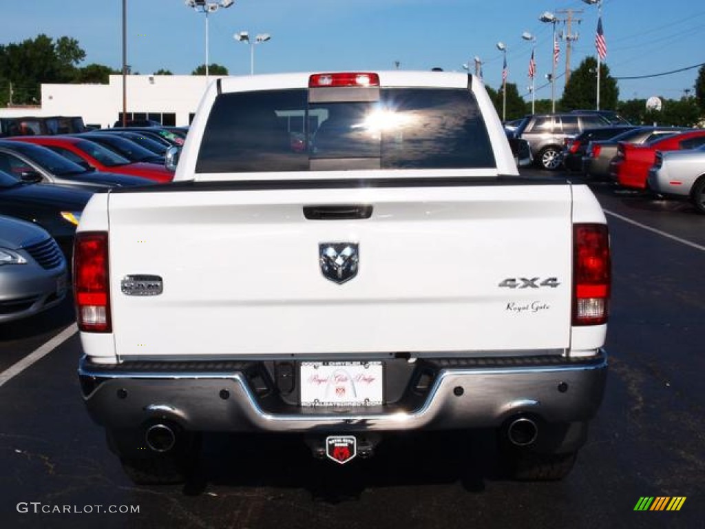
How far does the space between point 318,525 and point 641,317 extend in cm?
530

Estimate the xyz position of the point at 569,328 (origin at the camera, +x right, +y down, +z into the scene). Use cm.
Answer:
(86, 26, 381)

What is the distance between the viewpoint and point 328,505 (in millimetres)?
4453

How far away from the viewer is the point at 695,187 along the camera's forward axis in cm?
1806

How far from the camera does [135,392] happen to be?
12.5ft

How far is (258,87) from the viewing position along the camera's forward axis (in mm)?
5262

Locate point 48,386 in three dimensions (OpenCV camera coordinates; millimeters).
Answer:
(-2075, 834, 6543)

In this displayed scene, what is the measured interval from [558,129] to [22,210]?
82.5 ft

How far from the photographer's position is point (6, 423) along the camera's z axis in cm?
572

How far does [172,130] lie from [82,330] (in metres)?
29.2

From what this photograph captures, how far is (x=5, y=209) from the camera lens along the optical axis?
10.0 metres

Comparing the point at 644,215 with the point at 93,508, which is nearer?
the point at 93,508

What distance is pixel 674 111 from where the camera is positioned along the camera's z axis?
55156mm

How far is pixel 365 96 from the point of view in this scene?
200 inches

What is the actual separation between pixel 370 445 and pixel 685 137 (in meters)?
19.0

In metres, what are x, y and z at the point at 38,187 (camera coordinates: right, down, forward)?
(-3.52, -0.86, 10.77)

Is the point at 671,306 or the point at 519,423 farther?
the point at 671,306

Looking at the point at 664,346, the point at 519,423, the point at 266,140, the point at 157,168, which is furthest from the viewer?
the point at 157,168

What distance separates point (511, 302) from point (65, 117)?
34723mm

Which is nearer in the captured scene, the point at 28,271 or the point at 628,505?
the point at 628,505

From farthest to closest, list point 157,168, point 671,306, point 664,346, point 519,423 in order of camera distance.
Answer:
point 157,168 > point 671,306 > point 664,346 > point 519,423

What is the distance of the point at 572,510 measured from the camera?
4332 millimetres

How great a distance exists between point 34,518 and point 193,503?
2.32 feet
